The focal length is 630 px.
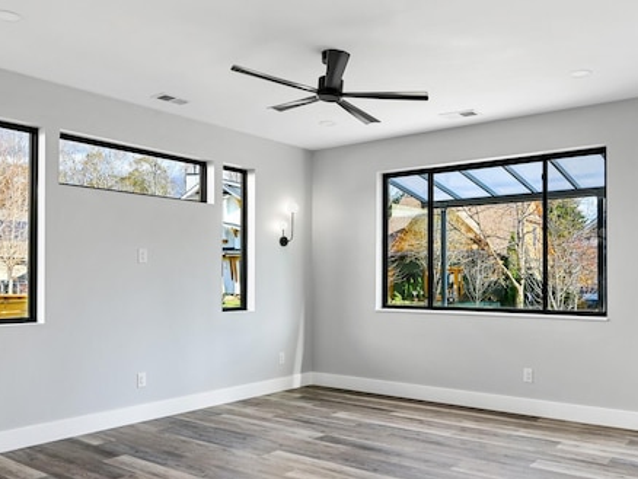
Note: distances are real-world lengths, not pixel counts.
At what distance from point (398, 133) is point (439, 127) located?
448mm

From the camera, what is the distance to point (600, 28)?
3.60 metres

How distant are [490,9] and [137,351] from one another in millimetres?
3836

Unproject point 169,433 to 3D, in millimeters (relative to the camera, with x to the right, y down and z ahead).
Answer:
(-1152, 1505, 4967)

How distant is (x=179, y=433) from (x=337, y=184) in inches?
124

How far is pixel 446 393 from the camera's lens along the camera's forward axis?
233 inches

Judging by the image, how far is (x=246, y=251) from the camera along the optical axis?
6.44m

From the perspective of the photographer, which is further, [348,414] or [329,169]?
[329,169]

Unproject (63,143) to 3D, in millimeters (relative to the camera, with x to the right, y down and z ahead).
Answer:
(-1974, -743, 5089)

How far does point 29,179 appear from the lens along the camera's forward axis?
4.89 metres

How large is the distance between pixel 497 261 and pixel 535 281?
0.44 meters

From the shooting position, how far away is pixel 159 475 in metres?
3.94

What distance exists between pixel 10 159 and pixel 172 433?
2.37m

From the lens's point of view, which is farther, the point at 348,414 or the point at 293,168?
the point at 293,168

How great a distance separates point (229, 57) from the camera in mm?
4260

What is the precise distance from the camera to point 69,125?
501 cm

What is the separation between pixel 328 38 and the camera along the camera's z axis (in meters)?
3.88

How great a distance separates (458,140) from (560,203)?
1.14m

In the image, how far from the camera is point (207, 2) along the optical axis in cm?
344

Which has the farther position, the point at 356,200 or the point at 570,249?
the point at 356,200

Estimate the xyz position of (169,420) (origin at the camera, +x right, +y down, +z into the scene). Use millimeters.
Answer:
(-1253, 1528, 5409)
